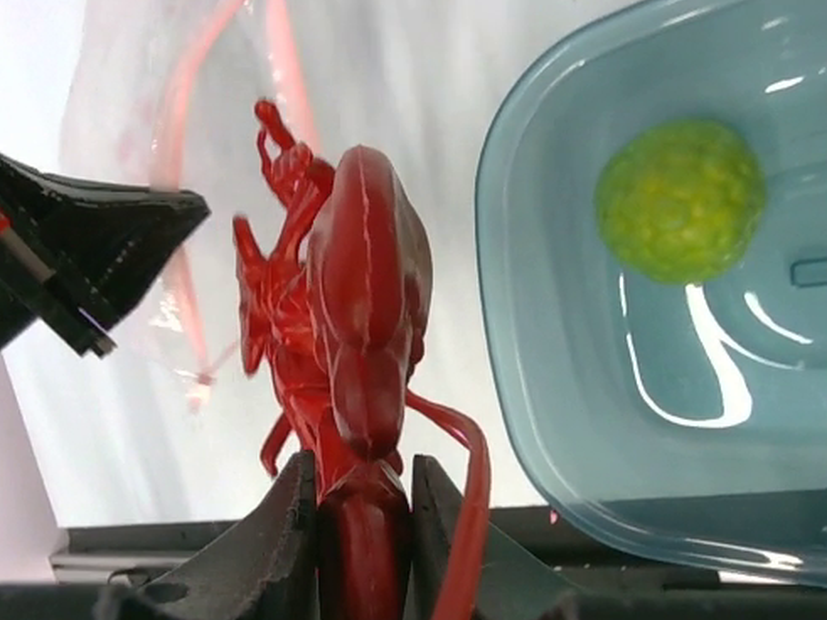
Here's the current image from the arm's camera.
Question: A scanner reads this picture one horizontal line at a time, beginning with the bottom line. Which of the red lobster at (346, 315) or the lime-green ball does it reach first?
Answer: the red lobster

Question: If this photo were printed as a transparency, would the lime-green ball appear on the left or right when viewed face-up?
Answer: right

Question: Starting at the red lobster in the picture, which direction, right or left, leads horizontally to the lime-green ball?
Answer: right

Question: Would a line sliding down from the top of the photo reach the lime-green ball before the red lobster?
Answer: yes

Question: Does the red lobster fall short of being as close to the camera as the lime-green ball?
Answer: no

